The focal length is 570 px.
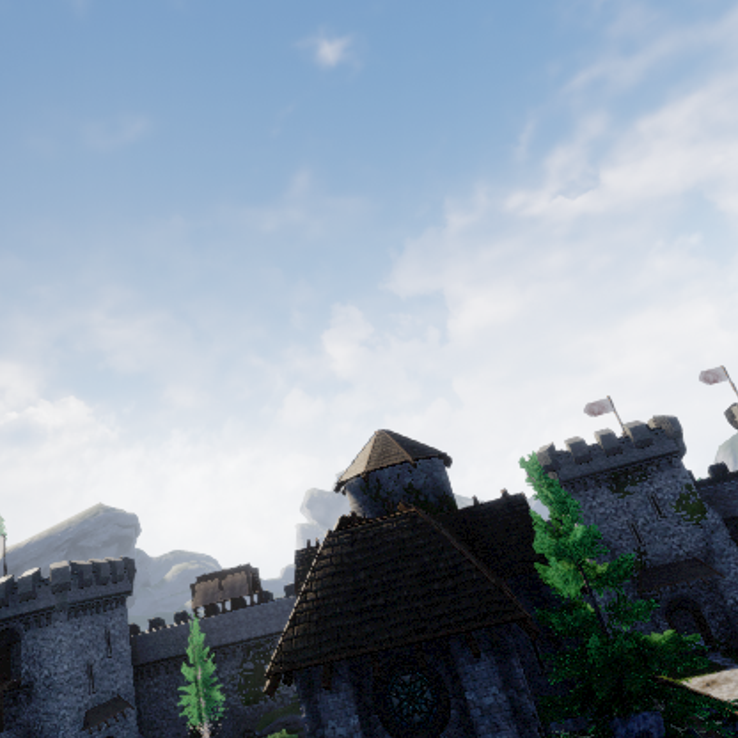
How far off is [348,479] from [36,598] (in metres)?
31.9

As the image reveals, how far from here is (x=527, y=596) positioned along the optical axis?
27523 mm

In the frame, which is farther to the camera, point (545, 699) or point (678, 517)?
point (678, 517)

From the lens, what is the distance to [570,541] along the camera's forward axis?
18.7 meters

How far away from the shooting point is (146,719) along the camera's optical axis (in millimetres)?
55673

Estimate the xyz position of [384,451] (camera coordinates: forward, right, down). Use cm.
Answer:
(3086, 54, 414)

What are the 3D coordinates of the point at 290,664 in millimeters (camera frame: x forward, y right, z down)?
(16360, -2308, 7931)

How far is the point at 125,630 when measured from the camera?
52798mm

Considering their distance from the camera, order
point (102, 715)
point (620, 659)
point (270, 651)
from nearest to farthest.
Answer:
point (620, 659) → point (102, 715) → point (270, 651)

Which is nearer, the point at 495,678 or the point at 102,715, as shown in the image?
the point at 495,678

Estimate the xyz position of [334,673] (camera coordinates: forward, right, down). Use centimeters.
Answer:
(1637, -110, 808)

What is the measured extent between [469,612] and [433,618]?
3.10 ft

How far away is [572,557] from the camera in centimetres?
1910

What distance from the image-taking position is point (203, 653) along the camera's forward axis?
4944 centimetres

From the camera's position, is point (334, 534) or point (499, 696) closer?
point (499, 696)

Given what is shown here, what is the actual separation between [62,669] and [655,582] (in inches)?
1824

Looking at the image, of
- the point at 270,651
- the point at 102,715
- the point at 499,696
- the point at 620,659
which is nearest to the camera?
the point at 499,696

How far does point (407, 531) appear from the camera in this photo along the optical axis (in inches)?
724

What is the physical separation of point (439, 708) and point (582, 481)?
39.5 meters

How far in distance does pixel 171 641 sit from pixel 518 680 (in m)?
50.2

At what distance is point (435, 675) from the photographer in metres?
16.4

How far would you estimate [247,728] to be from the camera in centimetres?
5441

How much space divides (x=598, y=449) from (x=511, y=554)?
2802cm
